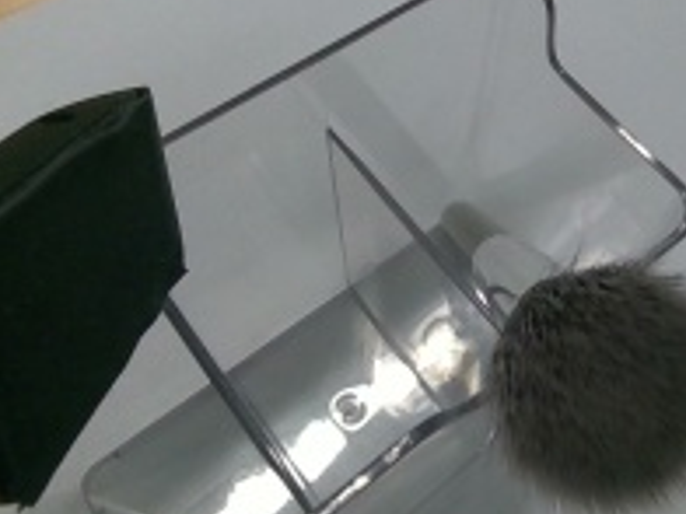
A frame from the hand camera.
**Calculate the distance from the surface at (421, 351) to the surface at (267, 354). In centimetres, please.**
approx. 4.1 cm

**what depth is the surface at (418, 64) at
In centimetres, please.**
approx. 14.7 cm

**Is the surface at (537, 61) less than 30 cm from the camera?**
yes

